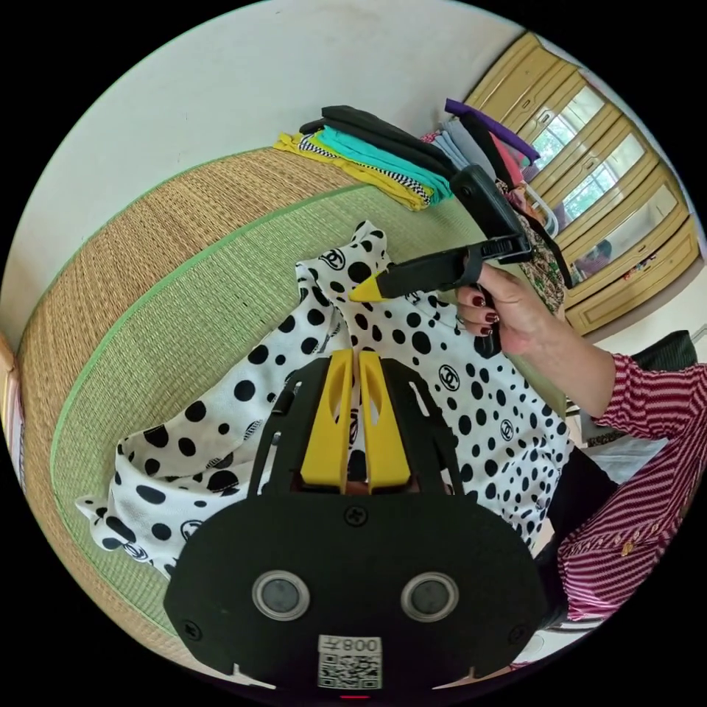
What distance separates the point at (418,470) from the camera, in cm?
6.3
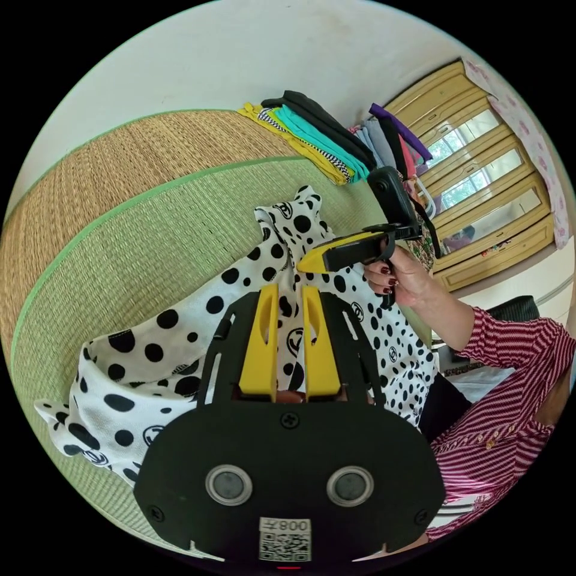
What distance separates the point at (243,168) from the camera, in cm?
25.0
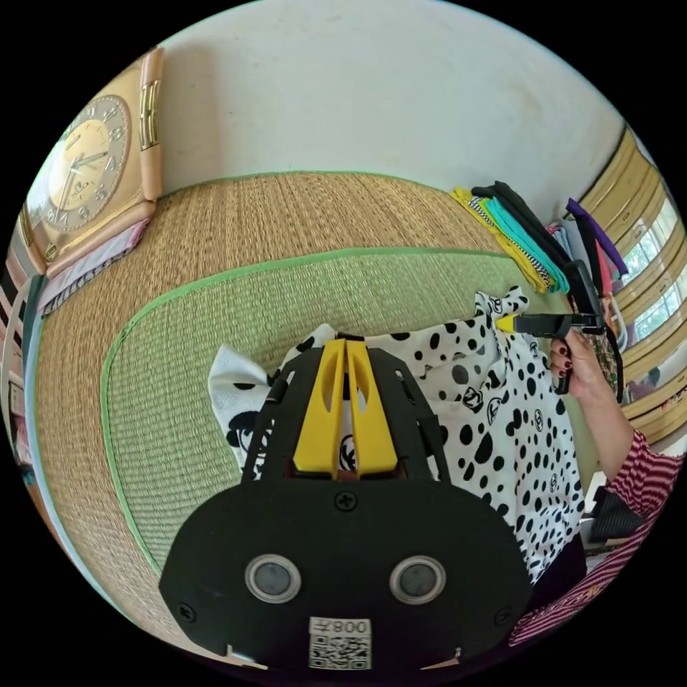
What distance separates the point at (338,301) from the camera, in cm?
22.3
